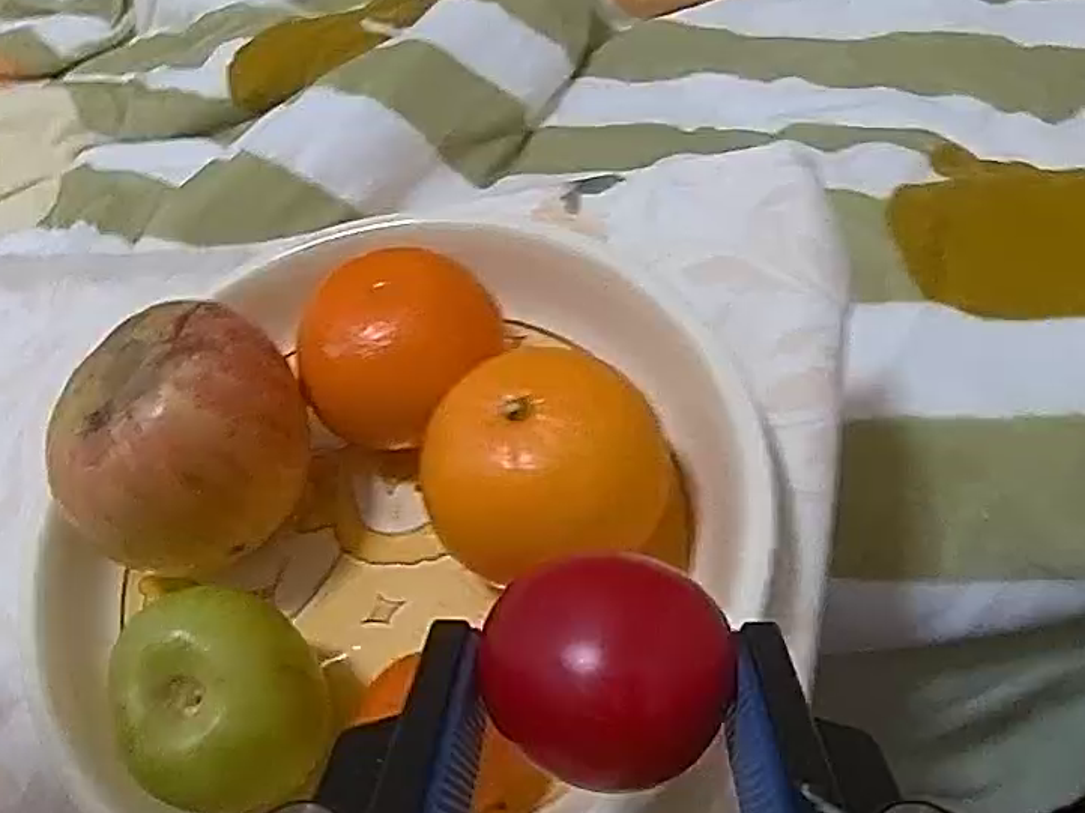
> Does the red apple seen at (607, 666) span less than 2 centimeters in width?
No
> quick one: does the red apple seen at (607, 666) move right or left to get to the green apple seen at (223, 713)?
Left
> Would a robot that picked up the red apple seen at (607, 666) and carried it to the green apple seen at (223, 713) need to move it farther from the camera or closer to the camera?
Farther
